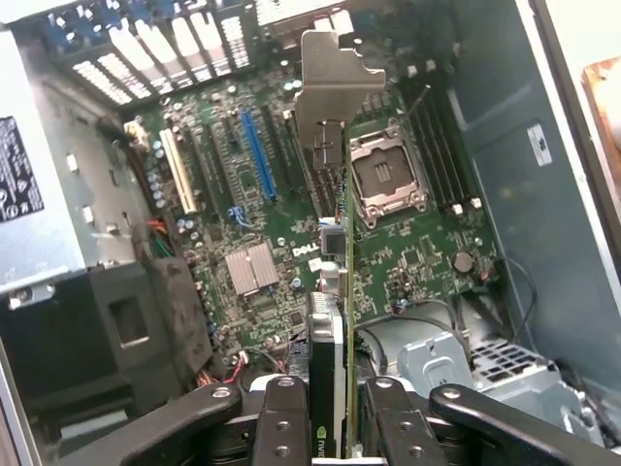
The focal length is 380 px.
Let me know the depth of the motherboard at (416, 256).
It's about 39.6 centimeters away.

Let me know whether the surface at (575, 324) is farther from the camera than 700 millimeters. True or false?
false

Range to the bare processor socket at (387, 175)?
About 39.4 centimeters from the camera.

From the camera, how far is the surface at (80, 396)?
I'd estimate 24.2 centimeters.

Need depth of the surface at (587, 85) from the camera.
Estimated at 41.7 centimeters.

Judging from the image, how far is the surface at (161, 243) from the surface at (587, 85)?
About 48.0 centimeters.

